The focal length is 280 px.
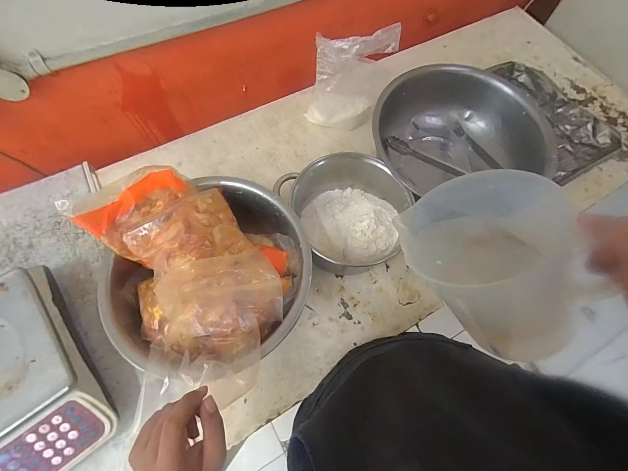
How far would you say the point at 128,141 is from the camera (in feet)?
2.649

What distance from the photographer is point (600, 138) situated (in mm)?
724

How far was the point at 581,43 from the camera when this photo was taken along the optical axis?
1.010 meters

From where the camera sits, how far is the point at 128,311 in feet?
1.529

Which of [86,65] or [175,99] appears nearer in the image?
[86,65]

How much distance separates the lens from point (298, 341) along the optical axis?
553 mm

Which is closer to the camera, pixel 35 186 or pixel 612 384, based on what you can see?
pixel 612 384

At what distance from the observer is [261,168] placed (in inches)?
27.03

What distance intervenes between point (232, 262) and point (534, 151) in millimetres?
681

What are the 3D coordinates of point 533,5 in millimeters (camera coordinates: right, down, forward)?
(853, -892, 1089)

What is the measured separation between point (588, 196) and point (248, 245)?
82.9cm

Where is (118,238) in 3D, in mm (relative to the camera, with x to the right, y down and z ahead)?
(-317, 5, 456)

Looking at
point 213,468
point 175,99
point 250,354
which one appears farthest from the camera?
point 175,99

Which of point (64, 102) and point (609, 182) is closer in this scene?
point (64, 102)

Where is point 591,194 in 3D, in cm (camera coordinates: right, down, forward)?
(69.6, -10.3, 70.4)

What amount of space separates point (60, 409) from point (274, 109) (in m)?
0.736

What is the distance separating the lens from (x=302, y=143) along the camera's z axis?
2.373 feet

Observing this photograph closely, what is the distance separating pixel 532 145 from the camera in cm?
62.2

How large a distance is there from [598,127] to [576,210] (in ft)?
0.800

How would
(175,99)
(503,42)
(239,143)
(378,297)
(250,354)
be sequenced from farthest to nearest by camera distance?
(503,42), (175,99), (239,143), (378,297), (250,354)

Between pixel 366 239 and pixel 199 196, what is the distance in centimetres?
32.2

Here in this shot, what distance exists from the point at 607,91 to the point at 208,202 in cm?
114.4

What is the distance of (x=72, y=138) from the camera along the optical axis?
2.356 feet
